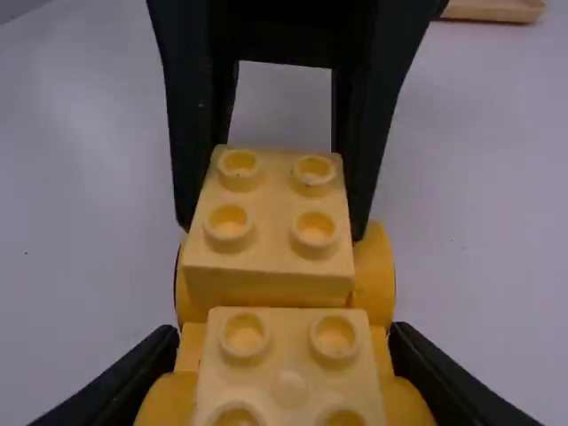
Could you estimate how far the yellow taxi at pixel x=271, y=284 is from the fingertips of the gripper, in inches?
1.4 in
